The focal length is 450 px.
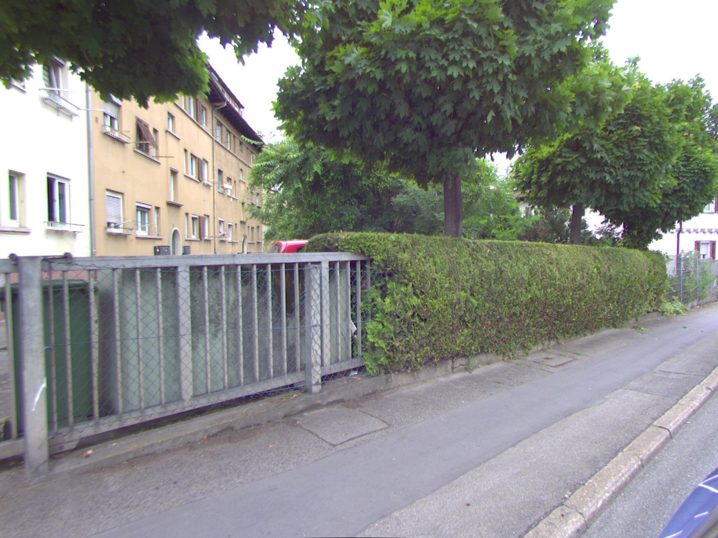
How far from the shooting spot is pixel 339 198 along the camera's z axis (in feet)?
45.0

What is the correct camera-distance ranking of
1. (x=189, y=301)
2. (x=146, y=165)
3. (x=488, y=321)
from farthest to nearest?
1. (x=146, y=165)
2. (x=488, y=321)
3. (x=189, y=301)

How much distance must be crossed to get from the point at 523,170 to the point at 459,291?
4.52 m

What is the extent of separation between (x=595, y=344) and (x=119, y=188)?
14.2 metres

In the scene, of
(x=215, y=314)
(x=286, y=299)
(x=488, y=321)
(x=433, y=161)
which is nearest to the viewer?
(x=215, y=314)

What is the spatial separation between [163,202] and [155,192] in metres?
0.93

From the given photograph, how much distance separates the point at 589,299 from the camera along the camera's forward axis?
7671 mm

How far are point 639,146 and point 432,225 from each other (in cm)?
647

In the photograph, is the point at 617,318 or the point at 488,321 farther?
the point at 617,318

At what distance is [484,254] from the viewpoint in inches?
221

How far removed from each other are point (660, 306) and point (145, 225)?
55.6ft

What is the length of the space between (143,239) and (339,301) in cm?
1413

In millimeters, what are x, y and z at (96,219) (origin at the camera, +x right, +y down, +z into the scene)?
(-7695, -1390, 12980)

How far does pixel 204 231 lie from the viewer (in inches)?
990

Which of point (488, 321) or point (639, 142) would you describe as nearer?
point (488, 321)

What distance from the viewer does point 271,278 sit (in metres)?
3.68

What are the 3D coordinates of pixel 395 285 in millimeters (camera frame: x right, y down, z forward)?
(371, 160, 4541)

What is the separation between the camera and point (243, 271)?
145 inches

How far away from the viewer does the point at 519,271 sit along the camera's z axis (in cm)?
608

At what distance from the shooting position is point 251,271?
3.65m

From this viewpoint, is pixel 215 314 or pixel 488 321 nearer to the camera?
pixel 215 314

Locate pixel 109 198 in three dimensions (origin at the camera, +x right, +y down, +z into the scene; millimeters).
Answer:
(-7850, -2143, 13907)

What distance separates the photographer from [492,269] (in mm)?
5606
